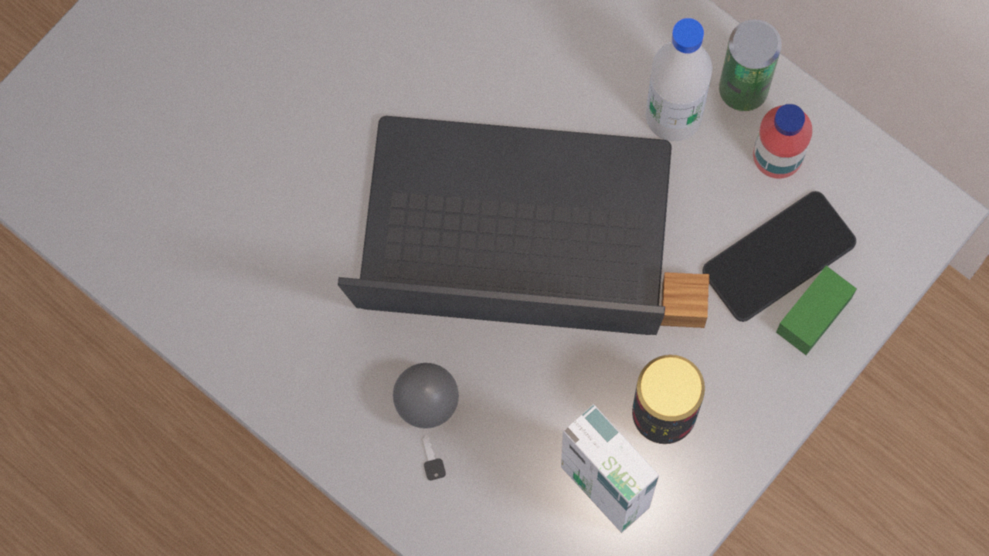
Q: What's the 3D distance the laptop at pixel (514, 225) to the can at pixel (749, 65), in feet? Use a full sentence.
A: Taking depth into account, the laptop at pixel (514, 225) and the can at pixel (749, 65) are 1.0 feet apart.
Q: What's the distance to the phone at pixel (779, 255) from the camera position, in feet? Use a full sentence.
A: The phone at pixel (779, 255) is at a depth of 7.6 feet.
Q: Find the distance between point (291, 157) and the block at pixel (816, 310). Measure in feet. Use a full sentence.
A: As the crow flies, point (291, 157) to the block at pixel (816, 310) is 1.9 feet.
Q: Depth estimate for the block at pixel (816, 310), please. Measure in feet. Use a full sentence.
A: In camera coordinates, the block at pixel (816, 310) has a depth of 7.4 feet.
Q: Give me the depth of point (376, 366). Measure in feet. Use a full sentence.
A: Judging by eye, point (376, 366) is 7.5 feet from the camera.
